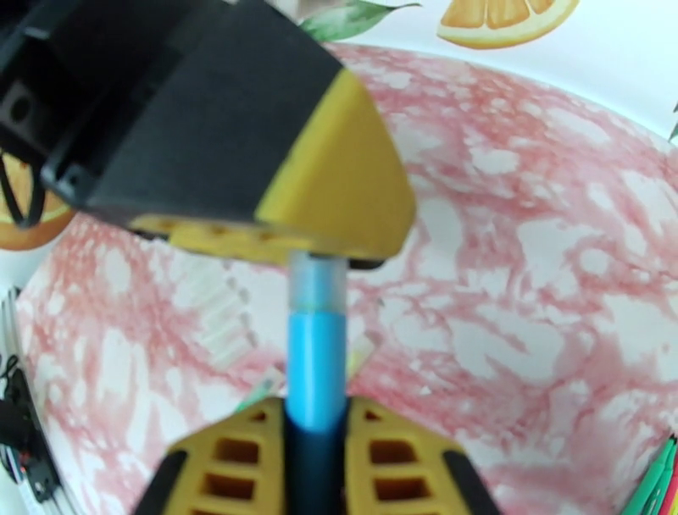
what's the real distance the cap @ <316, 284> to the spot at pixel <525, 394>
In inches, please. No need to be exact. 7
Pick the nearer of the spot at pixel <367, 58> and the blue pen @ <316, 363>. blue pen @ <316, 363>
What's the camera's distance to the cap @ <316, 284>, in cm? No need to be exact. 8
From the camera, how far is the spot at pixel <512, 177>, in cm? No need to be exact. 28
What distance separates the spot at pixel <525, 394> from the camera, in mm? 183
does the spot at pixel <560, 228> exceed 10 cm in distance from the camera Yes.
